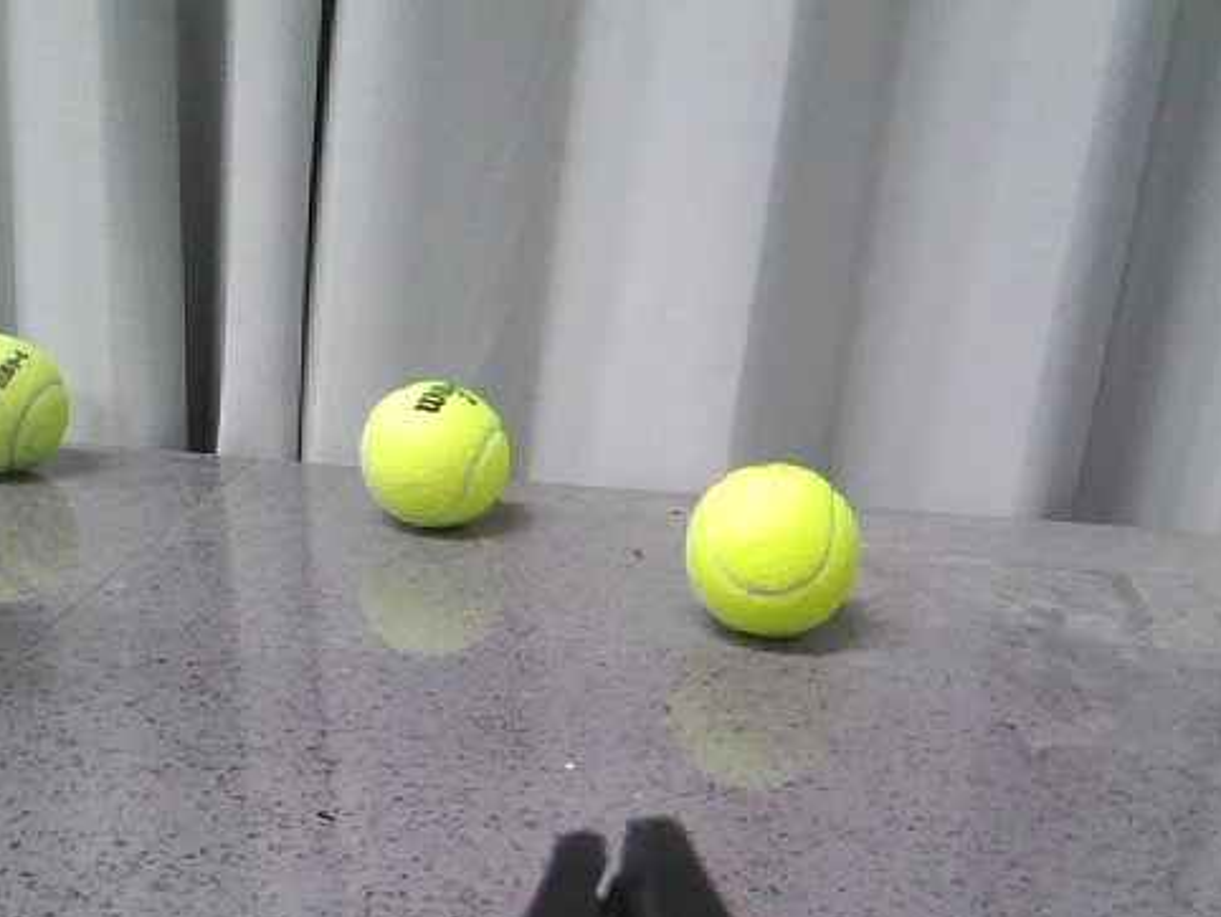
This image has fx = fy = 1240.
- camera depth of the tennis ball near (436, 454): 54.5 cm.
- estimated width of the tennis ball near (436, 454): 6.7 cm.
